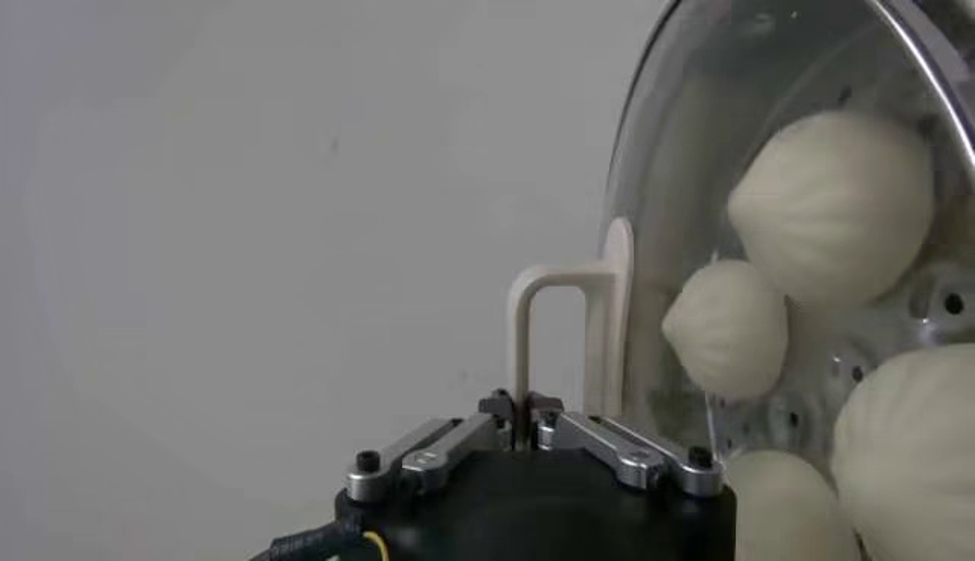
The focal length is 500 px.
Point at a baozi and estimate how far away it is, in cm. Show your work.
Location: (725, 322)
Edges: (684, 287), (778, 376)
Size in pixels = √((778 − 684)² + (376 − 287)²) = 129 px
Real size ≈ 6.9 cm
Depth = focal length × real size / size in pixels = 500 × 6.9 / 129 = 26.7 cm
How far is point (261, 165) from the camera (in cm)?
50.7
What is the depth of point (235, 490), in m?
0.539
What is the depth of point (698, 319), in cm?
27.3
